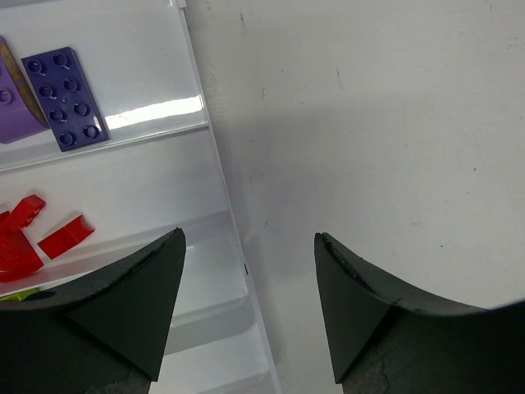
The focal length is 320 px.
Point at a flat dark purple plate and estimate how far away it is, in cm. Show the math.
Position in the image: (65, 98)
Edges: (46, 52), (85, 146)
Span in pixels = sqrt((85 - 46)^2 + (146 - 52)^2) = 102 px
Actual span: about 6.5 cm
Distance = focal length * actual span / span in pixels = 320 * 6.5 / 102 = 20.4 cm
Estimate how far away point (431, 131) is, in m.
0.284
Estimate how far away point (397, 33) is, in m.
0.260
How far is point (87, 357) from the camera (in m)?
0.069
